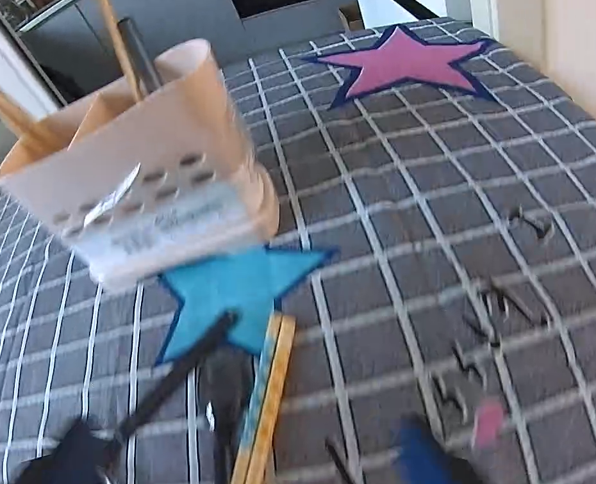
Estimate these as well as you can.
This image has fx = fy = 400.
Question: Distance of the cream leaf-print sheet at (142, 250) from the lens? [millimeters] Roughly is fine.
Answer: Not in this picture.

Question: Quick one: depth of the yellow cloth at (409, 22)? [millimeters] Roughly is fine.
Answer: Not in frame.

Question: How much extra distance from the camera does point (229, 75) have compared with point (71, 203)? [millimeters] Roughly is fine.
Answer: 274 millimetres.

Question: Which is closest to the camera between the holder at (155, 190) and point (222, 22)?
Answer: The holder at (155, 190).

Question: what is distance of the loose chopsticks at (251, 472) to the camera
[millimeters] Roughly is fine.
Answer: 165 millimetres.

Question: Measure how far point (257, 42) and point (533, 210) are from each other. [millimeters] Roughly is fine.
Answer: 1843 millimetres.

